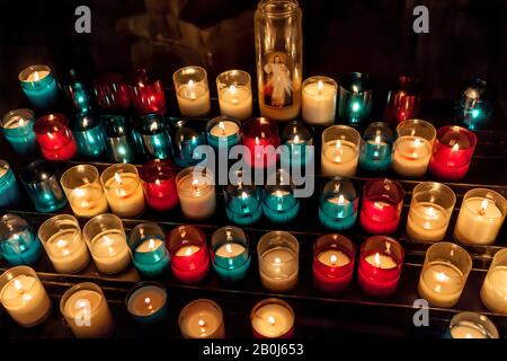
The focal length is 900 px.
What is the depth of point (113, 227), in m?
1.004
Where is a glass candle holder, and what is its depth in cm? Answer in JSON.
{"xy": [444, 274], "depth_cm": 93.8}
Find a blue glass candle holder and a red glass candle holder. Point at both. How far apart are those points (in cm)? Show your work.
Blue glass candle holder: at (230, 254), depth ≈ 96.4 cm
Red glass candle holder: at (380, 265), depth ≈ 94.6 cm
Difference across the image ≈ 15.9 cm
Depth difference = 96.4 - 94.6 = 1.8 cm
Distance = √(difference across the image² + depth difference²) = √(15.9² + 1.8²) = 16.0 cm
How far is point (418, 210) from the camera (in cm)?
97.7
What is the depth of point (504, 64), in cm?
108.4
